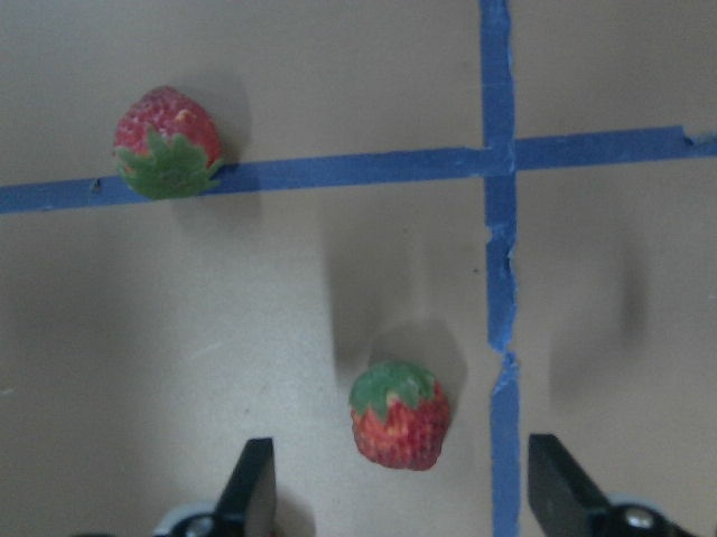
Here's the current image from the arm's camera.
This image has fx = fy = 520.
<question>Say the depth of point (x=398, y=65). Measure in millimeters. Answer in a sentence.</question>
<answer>Looking through the camera, point (x=398, y=65) is about 167 mm away.</answer>
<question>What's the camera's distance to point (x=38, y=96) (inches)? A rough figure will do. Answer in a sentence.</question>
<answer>Seen from the camera, point (x=38, y=96) lies at a depth of 7 in.</answer>
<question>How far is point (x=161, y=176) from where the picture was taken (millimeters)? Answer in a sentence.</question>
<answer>Point (x=161, y=176) has a depth from the camera of 159 mm.</answer>
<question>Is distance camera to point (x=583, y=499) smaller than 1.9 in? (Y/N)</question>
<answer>N</answer>
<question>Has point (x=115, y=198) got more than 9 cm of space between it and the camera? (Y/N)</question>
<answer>Y</answer>
